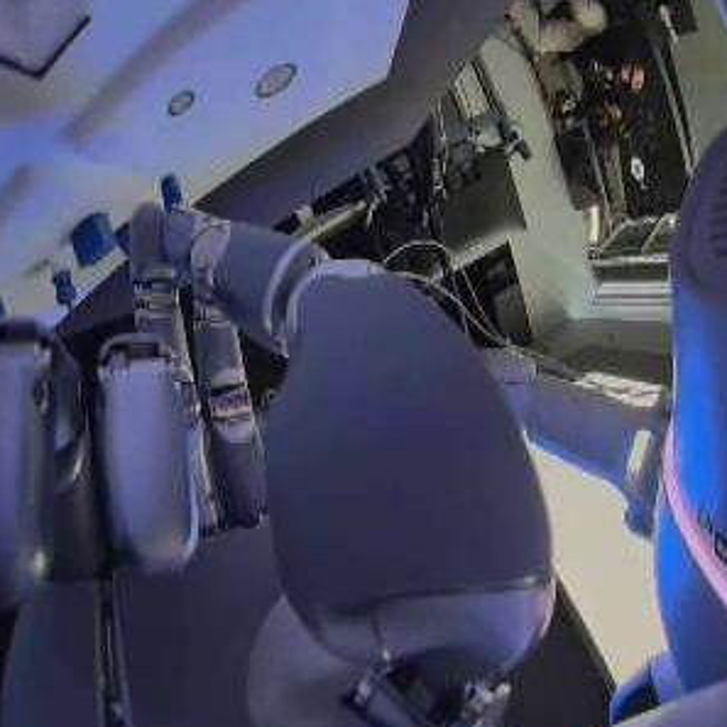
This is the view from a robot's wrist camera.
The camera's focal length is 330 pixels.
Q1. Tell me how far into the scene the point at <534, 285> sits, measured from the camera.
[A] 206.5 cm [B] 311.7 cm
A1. B

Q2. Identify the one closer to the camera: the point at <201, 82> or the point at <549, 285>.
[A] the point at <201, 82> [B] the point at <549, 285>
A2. A

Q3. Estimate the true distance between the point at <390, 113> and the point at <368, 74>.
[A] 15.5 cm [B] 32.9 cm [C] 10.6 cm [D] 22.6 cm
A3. A

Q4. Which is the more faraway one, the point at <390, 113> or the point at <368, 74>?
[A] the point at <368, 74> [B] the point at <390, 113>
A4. B

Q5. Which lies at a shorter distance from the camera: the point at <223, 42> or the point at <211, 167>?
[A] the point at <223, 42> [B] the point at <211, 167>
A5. A

